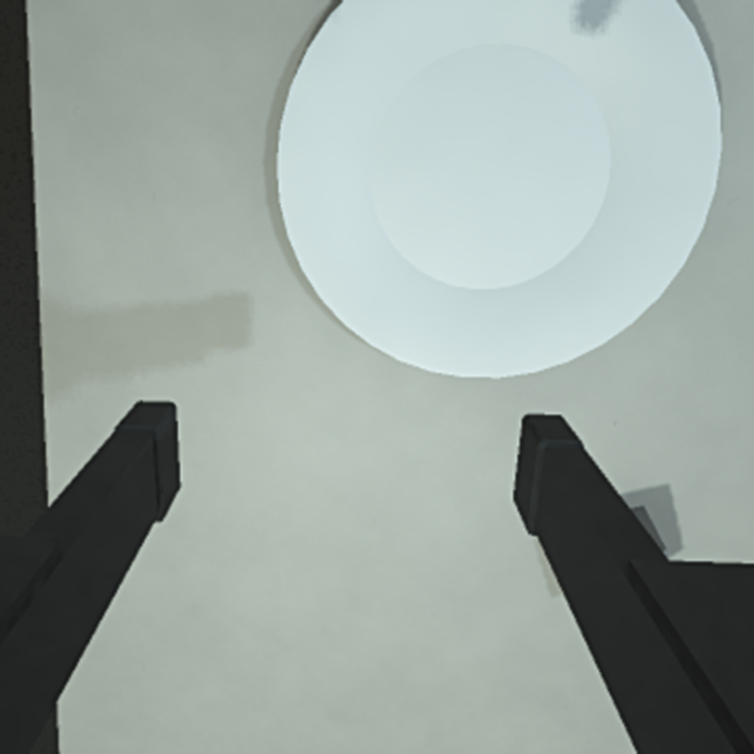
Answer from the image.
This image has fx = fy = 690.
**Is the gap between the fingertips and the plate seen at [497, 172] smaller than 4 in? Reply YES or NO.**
NO.

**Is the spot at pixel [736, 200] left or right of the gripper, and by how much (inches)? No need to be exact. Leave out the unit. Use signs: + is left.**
-6

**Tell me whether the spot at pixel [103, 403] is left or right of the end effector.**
left

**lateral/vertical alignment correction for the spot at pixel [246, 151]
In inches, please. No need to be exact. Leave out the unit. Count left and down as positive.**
[+2, -2]

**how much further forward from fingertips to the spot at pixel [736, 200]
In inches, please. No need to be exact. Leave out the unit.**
7

